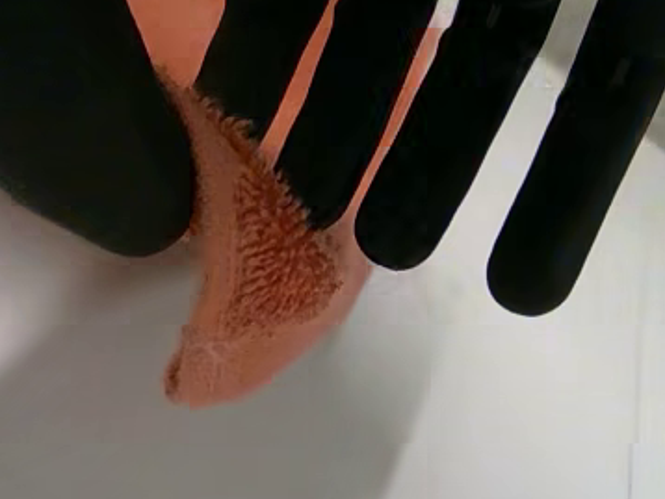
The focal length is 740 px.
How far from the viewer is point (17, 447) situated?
0.150 meters

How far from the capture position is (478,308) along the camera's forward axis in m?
0.284

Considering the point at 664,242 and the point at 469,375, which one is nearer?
the point at 469,375

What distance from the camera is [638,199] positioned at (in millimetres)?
479

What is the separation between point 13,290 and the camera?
0.177 m

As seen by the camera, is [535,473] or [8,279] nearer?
[8,279]

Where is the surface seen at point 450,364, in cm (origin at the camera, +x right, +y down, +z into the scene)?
(4.0, 4.0, 25.1)

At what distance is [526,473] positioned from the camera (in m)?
0.231

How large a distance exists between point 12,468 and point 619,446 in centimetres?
21.3

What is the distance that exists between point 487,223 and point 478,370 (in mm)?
102

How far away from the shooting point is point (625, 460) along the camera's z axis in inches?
10.39

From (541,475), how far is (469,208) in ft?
0.467

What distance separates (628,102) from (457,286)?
0.556 ft

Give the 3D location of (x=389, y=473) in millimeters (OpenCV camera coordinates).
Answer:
(16, 62, 200)

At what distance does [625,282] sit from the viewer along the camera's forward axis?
0.373m

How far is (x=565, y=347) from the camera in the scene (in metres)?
0.297

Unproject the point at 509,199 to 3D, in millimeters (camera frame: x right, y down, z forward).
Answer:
(89, -25, 374)

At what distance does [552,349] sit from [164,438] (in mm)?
176

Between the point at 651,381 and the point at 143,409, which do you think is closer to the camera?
the point at 143,409

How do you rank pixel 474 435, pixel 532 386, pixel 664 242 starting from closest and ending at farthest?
pixel 474 435
pixel 532 386
pixel 664 242

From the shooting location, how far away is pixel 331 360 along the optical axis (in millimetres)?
220

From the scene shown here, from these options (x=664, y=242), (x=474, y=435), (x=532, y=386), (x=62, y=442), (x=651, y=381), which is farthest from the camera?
(x=664, y=242)

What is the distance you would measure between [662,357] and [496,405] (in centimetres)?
13.1
